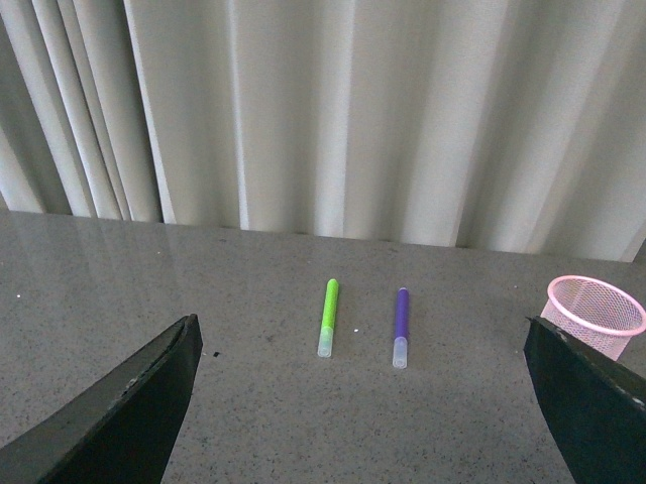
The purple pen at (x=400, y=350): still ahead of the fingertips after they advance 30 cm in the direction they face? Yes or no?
No.

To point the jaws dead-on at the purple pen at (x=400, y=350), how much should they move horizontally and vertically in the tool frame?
Right: 3.1 in, then down: 10.2 in.

